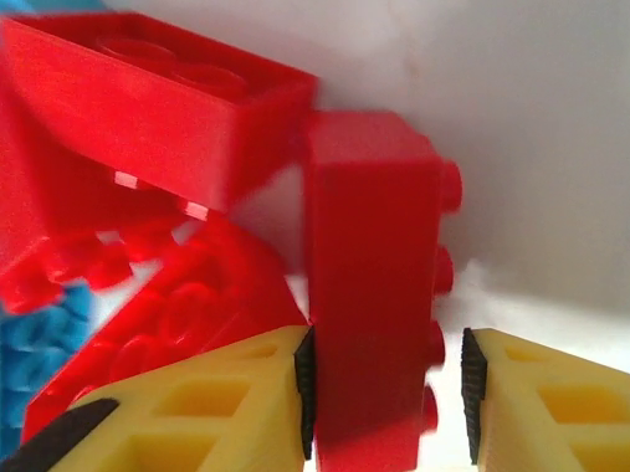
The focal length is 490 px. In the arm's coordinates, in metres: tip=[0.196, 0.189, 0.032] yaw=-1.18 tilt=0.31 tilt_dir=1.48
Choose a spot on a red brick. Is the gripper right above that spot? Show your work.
Red brick: pixel (369, 251)
Spot straight below the gripper: (392, 350)
Gap right in the image ≈ -0.001 m
Gap up in the image ≈ 0.027 m
Image right, in the arm's axes = (cos(yaw), sin(yaw)) = (cos(-1.18), sin(-1.18)) = (0.381, -0.925)
Image up, in the arm's axes = (-sin(yaw), cos(yaw)) = (0.925, 0.381)
Move = gap right * image right + gap up * image up = -0.001 * (0.381, -0.925) + 0.027 * (0.925, 0.381) = (0.025, 0.011) m
Goal = tip + move = (0.196, 0.189) + (0.025, 0.011) = (0.221, 0.200) m
Distance to move = sqrt(0.025^2 + 0.011^2) = 0.027 m
Lined up (within 0.02 m)? 0.027 >= 0.02, so no
